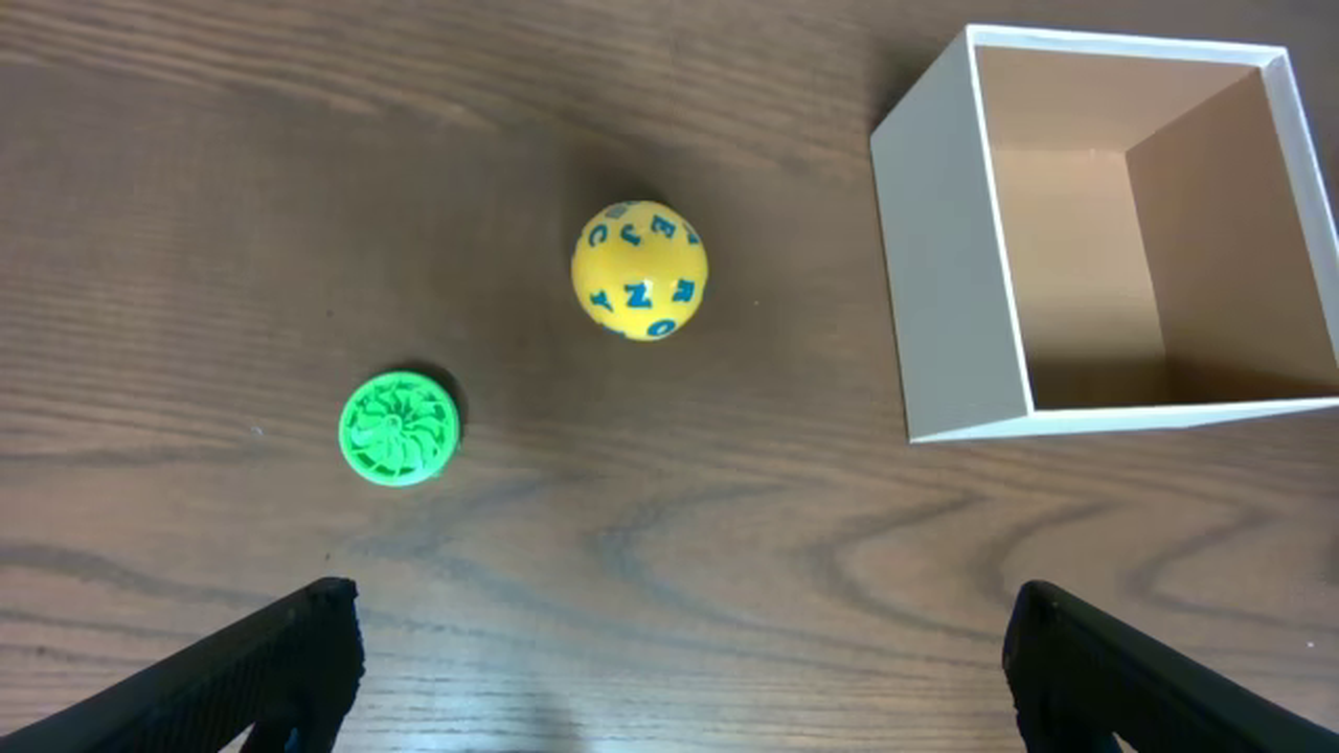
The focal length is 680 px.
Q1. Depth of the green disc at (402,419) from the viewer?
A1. about 30.5cm

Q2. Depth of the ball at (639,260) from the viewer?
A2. about 30.0cm

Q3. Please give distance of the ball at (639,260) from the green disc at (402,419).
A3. about 12.8cm

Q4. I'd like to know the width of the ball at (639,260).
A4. about 6.2cm

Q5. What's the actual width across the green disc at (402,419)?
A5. about 5.2cm

